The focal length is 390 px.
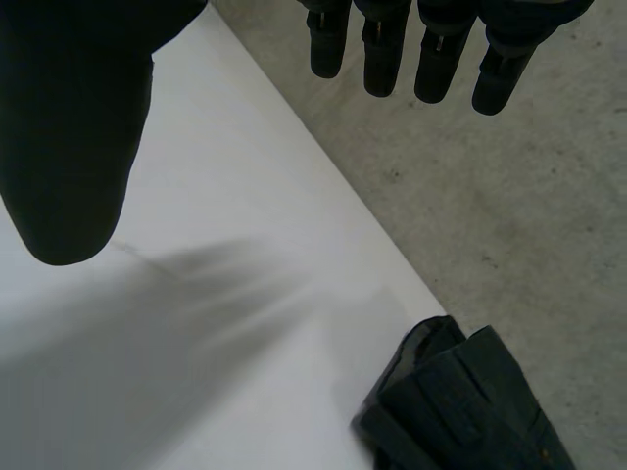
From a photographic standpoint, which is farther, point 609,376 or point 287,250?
point 609,376

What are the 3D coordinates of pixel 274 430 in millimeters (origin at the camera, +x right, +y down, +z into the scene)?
(-21, 117, 227)

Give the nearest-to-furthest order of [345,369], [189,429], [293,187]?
[189,429]
[345,369]
[293,187]

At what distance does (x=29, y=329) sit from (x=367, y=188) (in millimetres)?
589

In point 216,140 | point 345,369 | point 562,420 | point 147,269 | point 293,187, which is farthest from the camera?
point 562,420

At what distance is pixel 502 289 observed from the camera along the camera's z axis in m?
0.620

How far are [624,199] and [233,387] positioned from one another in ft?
1.957

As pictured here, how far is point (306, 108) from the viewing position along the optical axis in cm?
72.7

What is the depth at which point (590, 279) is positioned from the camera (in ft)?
1.861

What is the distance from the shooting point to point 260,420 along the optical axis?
224mm

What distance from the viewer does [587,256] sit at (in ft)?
1.854

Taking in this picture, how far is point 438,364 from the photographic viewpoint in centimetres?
27.6

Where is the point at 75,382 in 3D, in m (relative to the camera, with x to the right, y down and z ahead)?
(-0.100, 0.065, 0.164)

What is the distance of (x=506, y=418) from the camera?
0.319m

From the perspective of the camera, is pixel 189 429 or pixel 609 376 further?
pixel 609 376

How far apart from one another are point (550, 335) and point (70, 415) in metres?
0.653

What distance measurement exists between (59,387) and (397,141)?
1.988ft

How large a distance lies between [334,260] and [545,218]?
364mm

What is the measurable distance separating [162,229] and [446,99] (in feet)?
1.732

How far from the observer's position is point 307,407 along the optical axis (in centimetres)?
25.9

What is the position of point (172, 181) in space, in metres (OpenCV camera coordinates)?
(-0.108, -0.040, 0.304)

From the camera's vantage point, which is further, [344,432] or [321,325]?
[321,325]

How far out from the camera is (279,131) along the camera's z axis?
58.3 centimetres
